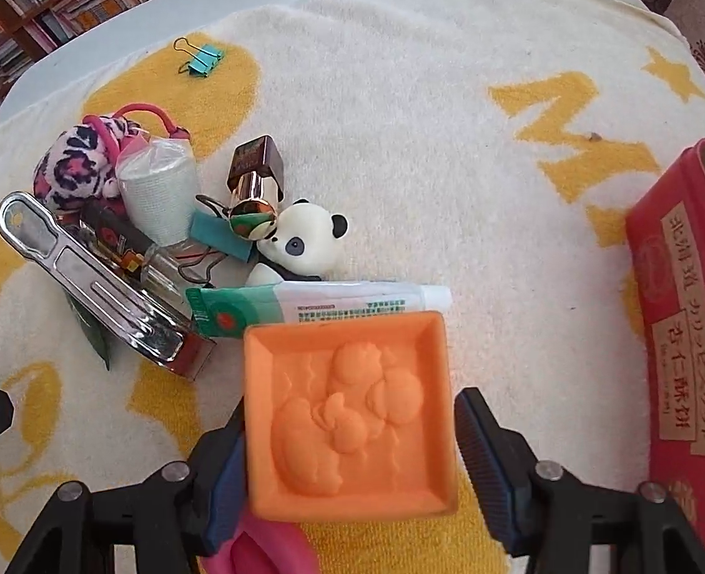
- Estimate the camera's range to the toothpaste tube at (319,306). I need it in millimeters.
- about 130 mm
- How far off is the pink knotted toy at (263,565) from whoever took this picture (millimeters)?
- about 108 mm
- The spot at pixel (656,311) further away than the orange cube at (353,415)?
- yep
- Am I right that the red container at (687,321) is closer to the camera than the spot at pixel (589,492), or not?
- nope
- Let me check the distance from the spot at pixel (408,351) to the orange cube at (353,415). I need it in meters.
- about 0.022 m
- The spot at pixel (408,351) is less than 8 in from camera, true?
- yep
